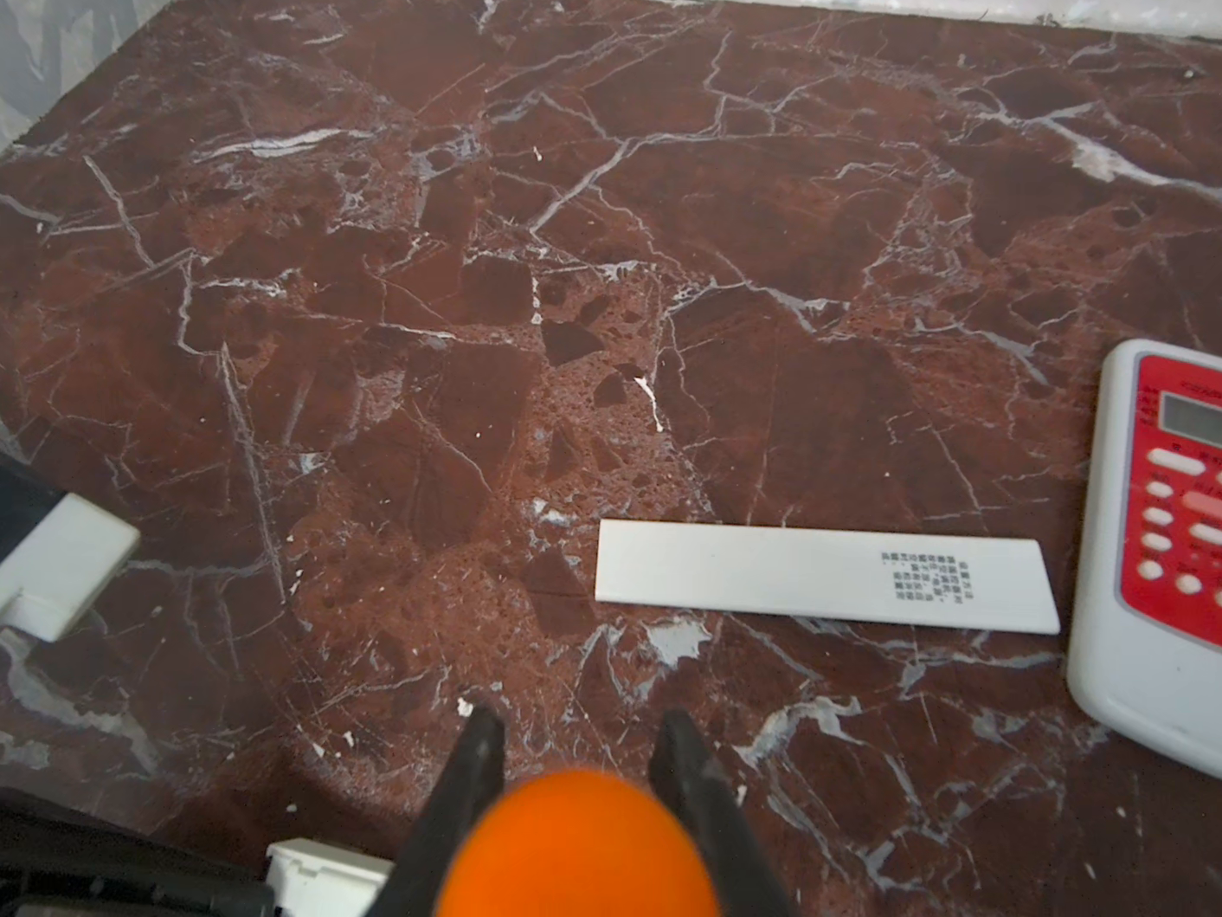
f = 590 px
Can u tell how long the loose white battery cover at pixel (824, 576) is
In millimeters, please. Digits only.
152
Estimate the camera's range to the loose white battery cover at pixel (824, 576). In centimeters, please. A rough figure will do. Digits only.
21
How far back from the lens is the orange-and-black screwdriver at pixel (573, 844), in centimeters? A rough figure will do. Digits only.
6
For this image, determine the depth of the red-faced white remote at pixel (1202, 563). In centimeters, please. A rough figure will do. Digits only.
18
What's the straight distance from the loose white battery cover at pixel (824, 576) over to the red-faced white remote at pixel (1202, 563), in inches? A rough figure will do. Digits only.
4
